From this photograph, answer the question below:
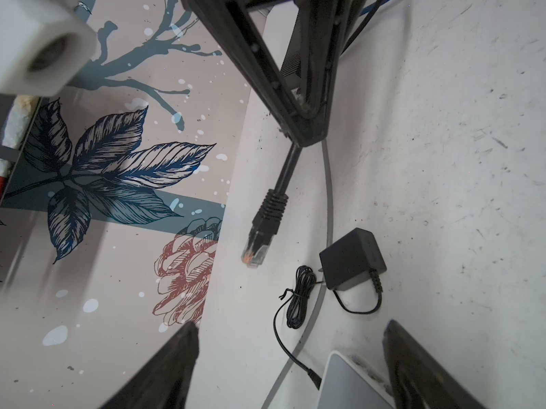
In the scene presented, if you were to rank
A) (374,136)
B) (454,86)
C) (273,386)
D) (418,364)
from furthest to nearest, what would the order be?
(273,386)
(374,136)
(454,86)
(418,364)

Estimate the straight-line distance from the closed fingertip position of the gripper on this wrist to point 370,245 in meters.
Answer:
0.13

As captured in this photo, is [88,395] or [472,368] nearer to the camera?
[472,368]

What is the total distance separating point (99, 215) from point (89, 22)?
0.37 meters

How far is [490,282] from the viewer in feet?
0.43

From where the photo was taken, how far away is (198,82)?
595 millimetres

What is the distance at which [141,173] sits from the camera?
52.7cm

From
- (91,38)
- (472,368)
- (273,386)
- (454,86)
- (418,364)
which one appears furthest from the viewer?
(273,386)

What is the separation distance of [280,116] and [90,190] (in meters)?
0.52

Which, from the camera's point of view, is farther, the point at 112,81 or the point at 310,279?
the point at 112,81

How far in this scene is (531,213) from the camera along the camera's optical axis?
122mm

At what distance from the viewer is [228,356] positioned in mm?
383

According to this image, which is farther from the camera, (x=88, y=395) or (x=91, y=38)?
(x=88, y=395)

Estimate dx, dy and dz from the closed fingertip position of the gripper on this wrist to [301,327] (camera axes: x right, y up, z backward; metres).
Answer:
(0.027, -0.078, -0.162)

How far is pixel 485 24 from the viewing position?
0.16 metres

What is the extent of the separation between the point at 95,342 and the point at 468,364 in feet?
1.95

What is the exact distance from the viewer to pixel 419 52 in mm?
206

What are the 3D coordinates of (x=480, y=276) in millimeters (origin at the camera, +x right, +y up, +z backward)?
(130, -42, -136)

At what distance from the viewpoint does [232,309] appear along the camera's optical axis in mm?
406

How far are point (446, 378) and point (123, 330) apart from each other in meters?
0.59

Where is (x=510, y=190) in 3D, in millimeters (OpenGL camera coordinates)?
(147, 8, -132)

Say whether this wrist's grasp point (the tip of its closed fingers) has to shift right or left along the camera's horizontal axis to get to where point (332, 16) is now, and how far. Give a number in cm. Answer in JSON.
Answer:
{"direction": "right", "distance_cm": 1.8}

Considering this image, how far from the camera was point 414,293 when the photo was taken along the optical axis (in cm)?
16.7

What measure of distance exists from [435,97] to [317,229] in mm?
165

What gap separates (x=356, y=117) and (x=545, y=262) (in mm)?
196

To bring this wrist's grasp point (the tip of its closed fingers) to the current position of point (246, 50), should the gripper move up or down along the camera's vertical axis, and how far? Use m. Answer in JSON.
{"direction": "up", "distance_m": 0.103}

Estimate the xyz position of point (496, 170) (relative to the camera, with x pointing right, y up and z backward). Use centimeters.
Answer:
(14.6, 2.1, -14.0)
